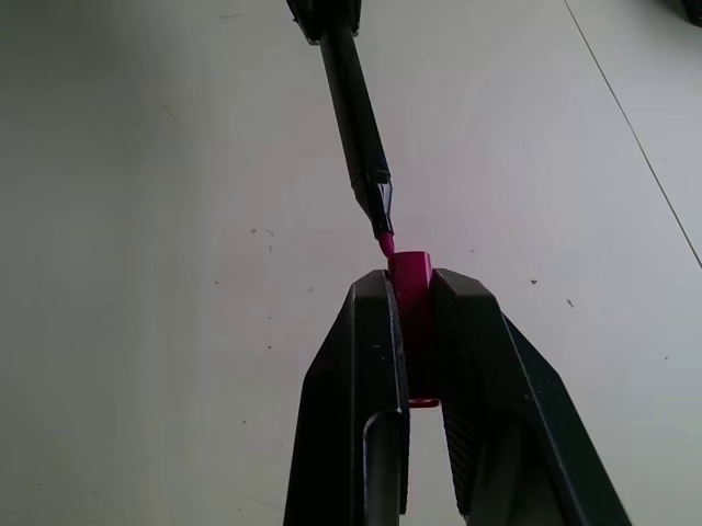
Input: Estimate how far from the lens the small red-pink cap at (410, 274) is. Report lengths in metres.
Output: 0.095 metres
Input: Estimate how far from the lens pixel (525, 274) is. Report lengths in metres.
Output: 0.209 metres
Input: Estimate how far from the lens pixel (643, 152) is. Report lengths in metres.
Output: 0.262 metres
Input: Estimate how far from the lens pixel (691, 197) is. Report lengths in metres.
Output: 0.255 metres
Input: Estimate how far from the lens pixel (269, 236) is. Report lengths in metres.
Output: 0.185 metres
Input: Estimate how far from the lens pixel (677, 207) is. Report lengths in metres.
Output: 0.249 metres
